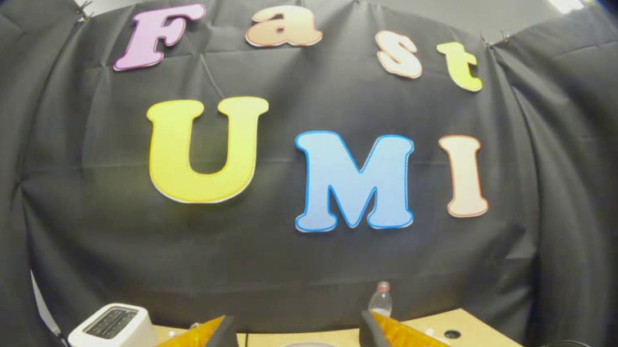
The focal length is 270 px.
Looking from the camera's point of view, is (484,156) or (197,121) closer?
(197,121)

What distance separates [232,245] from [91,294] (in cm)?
57.2

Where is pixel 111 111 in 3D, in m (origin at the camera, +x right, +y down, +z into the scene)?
(-0.612, -0.246, 0.633)

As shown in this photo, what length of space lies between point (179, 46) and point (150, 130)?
0.357 meters

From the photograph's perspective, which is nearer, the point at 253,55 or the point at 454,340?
the point at 454,340

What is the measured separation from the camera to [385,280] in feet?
2.368

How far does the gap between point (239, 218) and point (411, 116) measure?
0.644 m

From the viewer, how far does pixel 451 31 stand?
2.979 feet

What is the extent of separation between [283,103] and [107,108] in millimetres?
568

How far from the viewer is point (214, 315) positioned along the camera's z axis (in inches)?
25.17

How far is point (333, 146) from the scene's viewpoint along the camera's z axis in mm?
740

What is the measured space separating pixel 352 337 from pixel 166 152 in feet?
2.677

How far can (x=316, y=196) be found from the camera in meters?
0.727

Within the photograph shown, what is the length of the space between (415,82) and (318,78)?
0.348 metres

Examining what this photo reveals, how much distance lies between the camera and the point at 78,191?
1.894ft

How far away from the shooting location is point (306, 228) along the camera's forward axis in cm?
71.7

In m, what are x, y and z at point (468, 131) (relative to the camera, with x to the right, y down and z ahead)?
(0.584, -0.192, 0.827)

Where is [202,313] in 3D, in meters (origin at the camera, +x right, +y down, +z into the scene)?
(-0.320, 0.474, 0.633)

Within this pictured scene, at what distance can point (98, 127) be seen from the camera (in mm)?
618

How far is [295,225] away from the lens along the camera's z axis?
0.706m

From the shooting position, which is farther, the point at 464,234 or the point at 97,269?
the point at 464,234
